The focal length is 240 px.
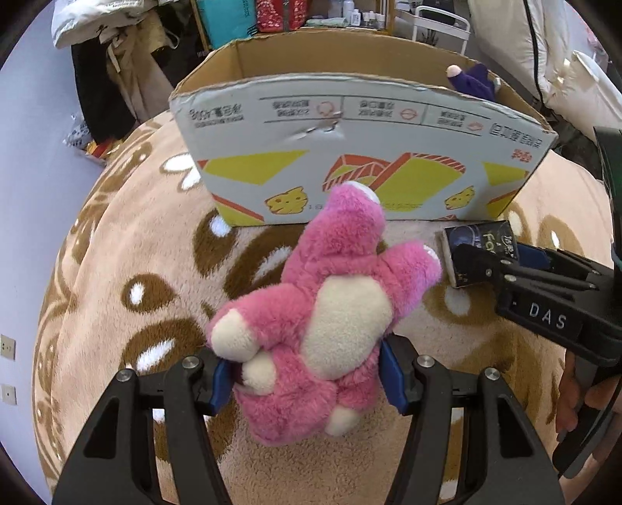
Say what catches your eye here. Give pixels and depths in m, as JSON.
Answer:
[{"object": "dark tissue pack", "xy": [472, 236], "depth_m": 0.149}, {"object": "cardboard box", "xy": [350, 155], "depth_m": 0.117}, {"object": "pink plush bear", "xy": [327, 323], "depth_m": 0.082}]

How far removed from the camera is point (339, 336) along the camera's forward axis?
0.081m

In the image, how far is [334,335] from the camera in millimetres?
81

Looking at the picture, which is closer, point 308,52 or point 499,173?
point 499,173

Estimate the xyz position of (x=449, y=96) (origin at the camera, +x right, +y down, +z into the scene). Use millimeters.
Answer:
(65, -72, 78)

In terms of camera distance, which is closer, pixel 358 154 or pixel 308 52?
pixel 358 154

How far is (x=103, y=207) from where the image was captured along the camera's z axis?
8.83 inches

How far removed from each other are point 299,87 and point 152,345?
0.606ft

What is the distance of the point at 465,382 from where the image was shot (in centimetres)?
6.5

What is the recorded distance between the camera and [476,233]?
14.9 centimetres

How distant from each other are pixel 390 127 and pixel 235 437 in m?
0.204

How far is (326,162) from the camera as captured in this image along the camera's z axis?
12.1 centimetres

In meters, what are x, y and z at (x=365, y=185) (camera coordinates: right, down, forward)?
(0.035, -0.041, 0.138)

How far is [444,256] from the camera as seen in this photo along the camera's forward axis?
163mm

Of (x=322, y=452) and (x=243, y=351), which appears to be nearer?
(x=243, y=351)

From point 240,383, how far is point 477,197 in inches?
7.56

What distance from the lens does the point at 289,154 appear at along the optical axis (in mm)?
116
